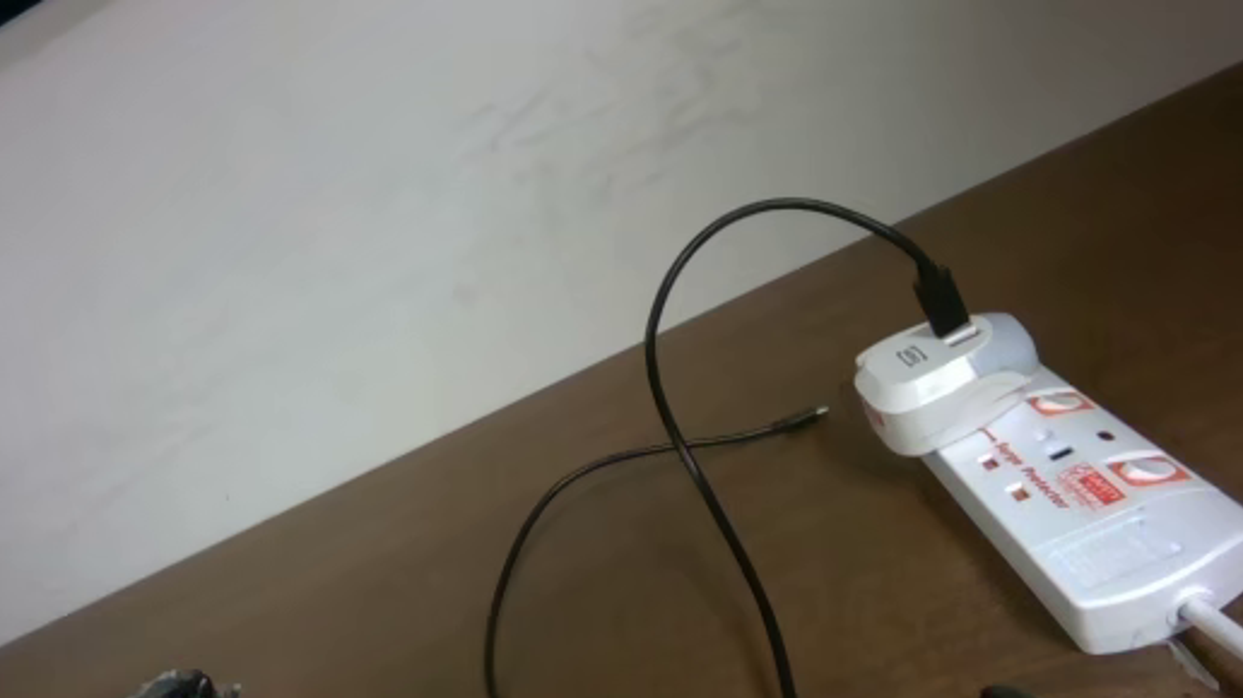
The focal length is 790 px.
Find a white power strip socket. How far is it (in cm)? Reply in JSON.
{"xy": [1114, 528], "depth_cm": 26.0}
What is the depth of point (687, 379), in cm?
53.6
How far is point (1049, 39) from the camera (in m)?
0.55
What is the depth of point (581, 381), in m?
0.61
